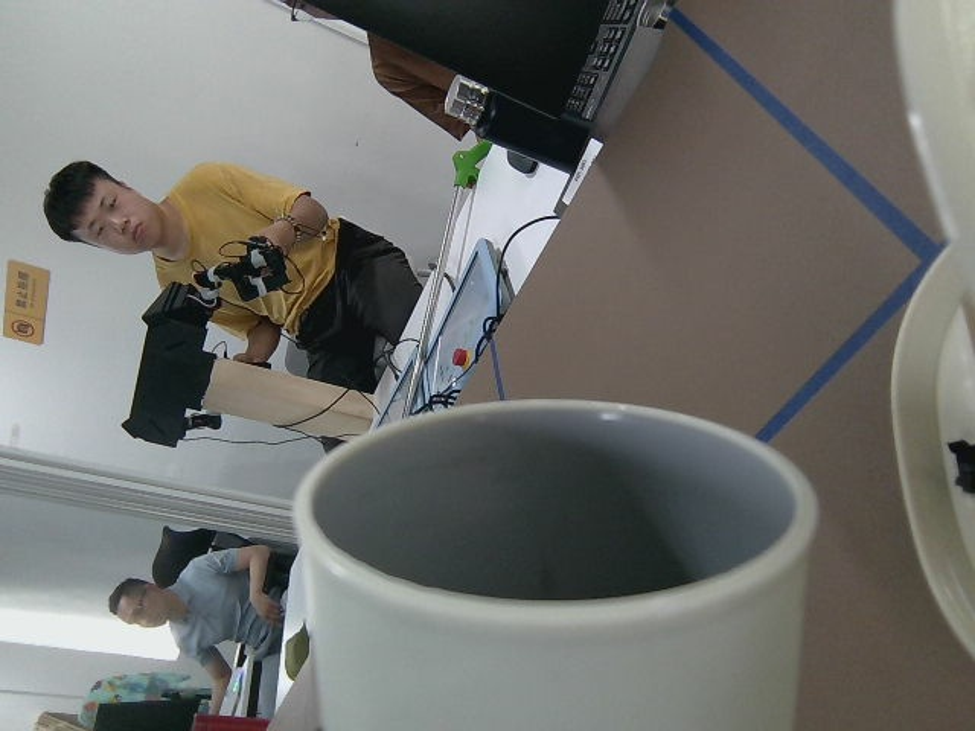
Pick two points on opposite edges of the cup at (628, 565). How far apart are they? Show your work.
Real span ~ 7.8 cm
Edges: (303, 565), (805, 565)
Apparent span = 805 - 303 = 502 px
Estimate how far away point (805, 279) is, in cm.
41.5
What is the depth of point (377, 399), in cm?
179.4
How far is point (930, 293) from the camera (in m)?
0.22
